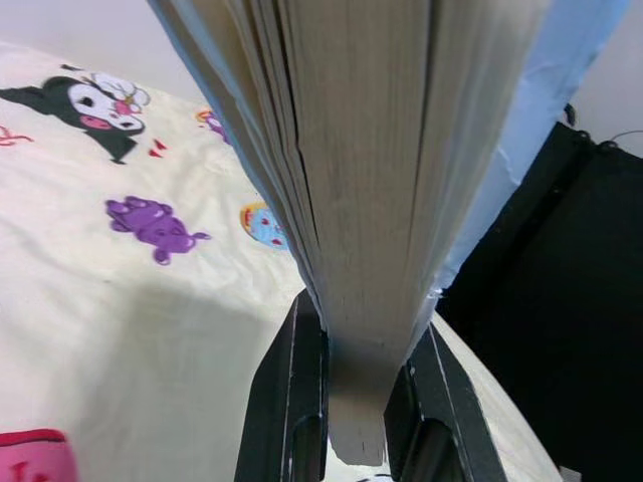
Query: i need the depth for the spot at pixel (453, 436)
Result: 64 mm.
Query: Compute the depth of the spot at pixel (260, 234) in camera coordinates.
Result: 595 mm.
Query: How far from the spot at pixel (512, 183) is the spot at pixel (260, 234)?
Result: 549 mm.
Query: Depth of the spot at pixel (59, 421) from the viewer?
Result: 266 mm.
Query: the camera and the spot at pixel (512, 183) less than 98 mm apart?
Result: Yes.
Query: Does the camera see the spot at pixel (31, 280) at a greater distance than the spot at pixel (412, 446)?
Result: Yes.
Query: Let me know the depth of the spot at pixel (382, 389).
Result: 80 mm.
